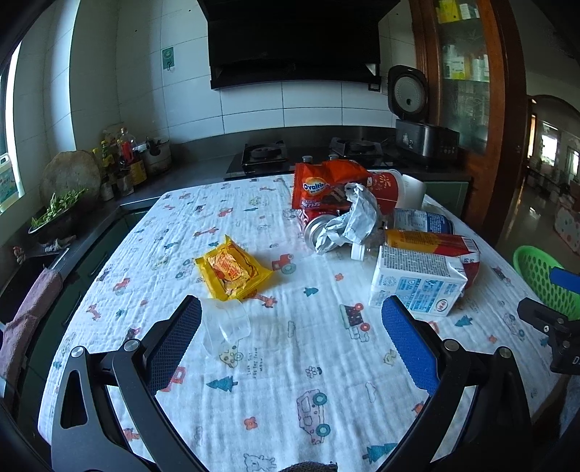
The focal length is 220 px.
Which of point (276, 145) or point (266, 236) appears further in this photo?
point (276, 145)

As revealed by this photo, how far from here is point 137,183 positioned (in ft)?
2.66

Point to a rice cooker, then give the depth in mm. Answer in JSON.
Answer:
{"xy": [417, 116], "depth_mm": 922}

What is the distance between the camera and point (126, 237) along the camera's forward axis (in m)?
0.43

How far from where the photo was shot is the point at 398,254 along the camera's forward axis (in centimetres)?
22.5

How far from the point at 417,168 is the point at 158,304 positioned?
969 millimetres

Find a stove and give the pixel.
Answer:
(308, 153)

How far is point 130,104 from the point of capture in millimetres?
864

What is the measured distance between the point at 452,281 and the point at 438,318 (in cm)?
5.9

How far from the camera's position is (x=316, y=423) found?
0.456ft

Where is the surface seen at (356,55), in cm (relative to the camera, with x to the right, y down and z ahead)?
(32.7, -91.2, 83.5)

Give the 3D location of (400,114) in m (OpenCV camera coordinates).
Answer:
(0.545, -0.597, 0.911)

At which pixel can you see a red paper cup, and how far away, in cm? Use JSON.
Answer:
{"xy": [388, 191], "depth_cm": 33.0}

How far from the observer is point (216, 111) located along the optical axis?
1.00 m

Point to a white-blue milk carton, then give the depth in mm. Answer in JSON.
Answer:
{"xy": [417, 285], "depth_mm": 205}

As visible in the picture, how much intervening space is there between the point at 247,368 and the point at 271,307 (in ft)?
0.28

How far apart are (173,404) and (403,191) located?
0.42m

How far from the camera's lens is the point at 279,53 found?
81.1 centimetres

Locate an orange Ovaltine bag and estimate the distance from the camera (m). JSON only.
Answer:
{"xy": [323, 185], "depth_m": 0.282}

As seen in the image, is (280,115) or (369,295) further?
(280,115)

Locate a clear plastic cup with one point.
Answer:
(227, 325)

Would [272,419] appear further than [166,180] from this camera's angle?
No

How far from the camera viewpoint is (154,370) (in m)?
0.06
